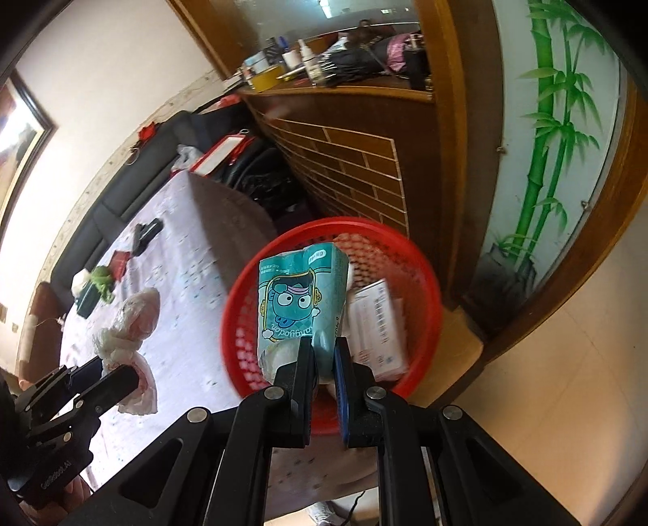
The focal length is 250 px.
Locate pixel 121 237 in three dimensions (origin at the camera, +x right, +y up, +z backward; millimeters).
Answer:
(-687, 145, -652)

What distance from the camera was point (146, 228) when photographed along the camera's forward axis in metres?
0.516

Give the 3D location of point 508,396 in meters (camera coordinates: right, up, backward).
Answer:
(0.580, -0.362, -0.537)

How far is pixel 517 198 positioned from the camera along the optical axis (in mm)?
366

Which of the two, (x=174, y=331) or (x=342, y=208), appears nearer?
(x=174, y=331)

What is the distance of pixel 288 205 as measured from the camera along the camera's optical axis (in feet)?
3.455

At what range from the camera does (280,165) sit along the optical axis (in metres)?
1.075

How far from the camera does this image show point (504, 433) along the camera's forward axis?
0.487 meters

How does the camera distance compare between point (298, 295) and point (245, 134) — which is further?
point (245, 134)

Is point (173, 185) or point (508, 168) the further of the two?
point (173, 185)

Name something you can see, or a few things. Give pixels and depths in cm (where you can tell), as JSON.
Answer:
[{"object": "white box", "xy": [377, 324], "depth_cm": 25.3}, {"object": "red basket", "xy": [243, 291], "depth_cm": 26.2}, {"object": "bamboo panel", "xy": [547, 142]}]

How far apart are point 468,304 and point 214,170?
4.023 feet

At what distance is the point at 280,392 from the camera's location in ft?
0.235

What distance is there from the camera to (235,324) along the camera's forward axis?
0.811 feet

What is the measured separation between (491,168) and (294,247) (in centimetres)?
39.6

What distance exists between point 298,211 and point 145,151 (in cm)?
113.2

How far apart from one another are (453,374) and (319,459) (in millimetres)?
226

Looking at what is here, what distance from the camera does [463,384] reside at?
368mm
